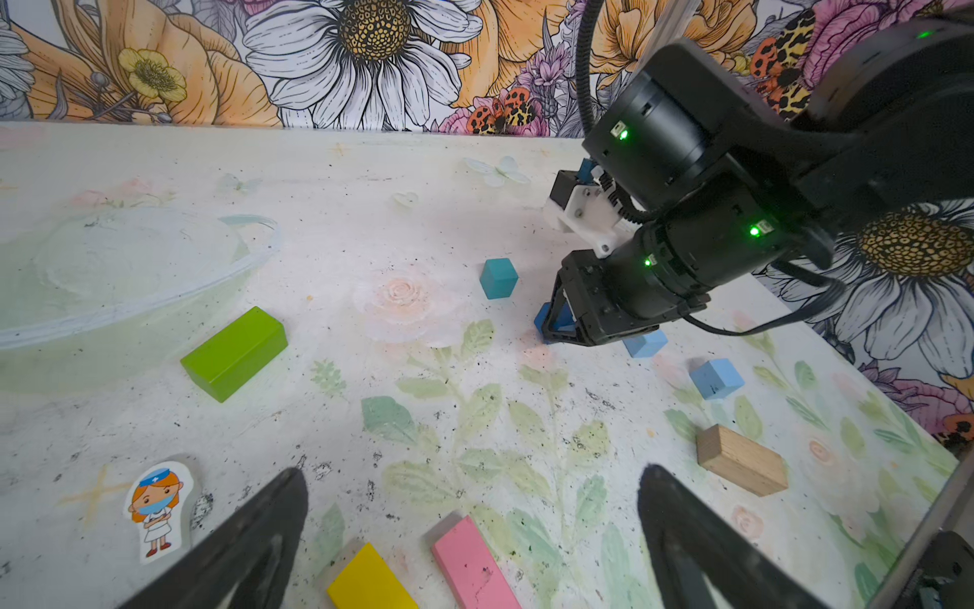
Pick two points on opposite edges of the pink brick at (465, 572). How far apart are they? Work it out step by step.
Physical size ≈ 3.1 cm
Edge pixels: (447, 583), (493, 557)
Apparent size = √((493 − 447)² + (583 − 557)²) = 53 px
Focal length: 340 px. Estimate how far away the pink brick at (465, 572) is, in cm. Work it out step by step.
Distance from the camera = focal length × physical size / apparent size = 340 × 3.1 / 53 = 19.9 cm
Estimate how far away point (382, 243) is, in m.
0.400
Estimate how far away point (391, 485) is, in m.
0.247
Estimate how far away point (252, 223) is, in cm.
37.3
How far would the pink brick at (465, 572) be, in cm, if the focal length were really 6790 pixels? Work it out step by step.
Distance from the camera = focal length × physical size / apparent size = 6790 × 3.1 / 53 = 397.2 cm
